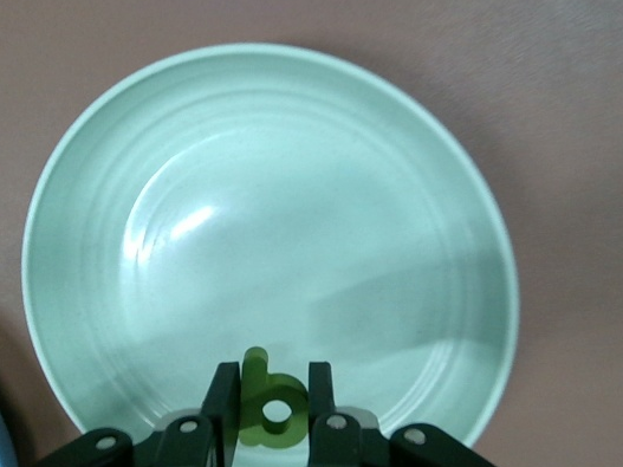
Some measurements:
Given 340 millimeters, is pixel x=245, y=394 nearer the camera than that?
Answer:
yes
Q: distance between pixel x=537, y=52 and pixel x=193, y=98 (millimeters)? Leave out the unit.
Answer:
133
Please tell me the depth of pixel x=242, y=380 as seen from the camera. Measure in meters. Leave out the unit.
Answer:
0.148
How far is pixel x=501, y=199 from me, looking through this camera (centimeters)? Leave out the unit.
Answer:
18.3
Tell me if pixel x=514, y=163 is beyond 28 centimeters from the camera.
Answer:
no
